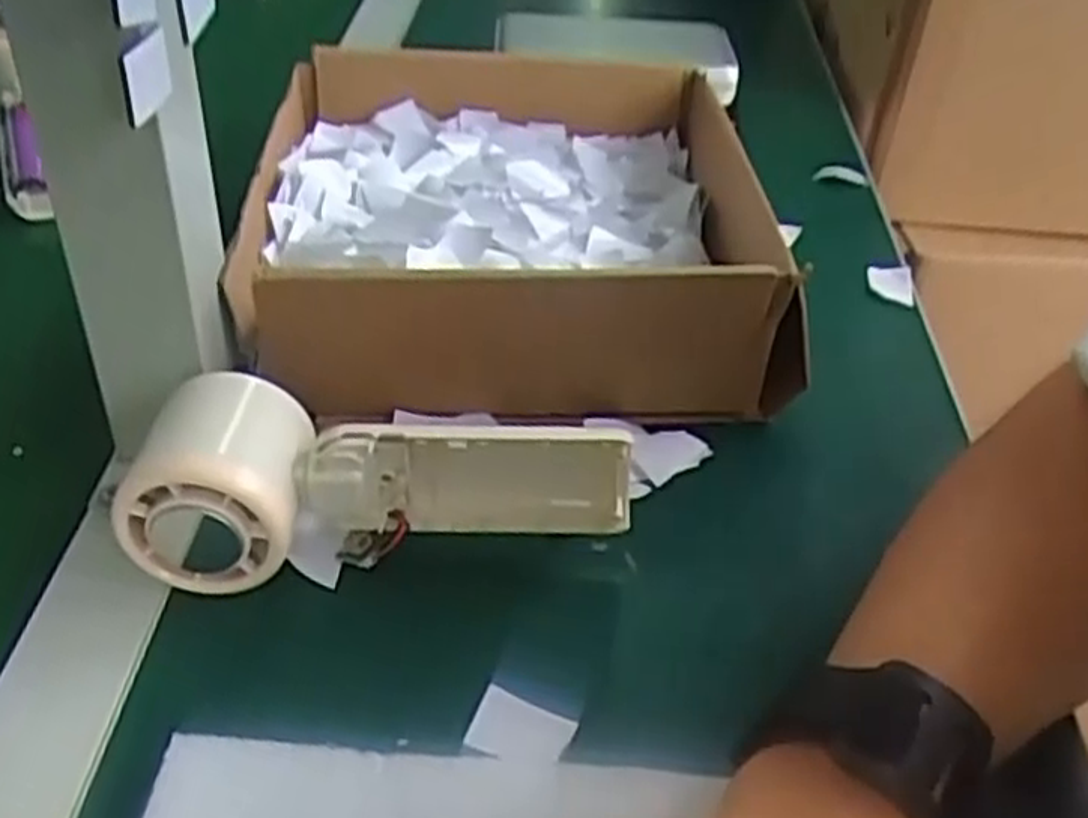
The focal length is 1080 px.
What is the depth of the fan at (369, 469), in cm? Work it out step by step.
Endpoints: (119, 482), (630, 482)
Physical size ≈ 17.5 cm
Apparent size = 630 - 119 = 511 px
Depth = focal length × physical size / apparent size = 1080 × 17.5 / 511 = 37.0 cm
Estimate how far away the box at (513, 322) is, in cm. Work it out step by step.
Endpoints: (220, 274), (802, 274)
Physical size ≈ 27.4 cm
Apparent size = 802 - 220 = 582 px
Depth = focal length × physical size / apparent size = 1080 × 27.4 / 582 = 50.8 cm
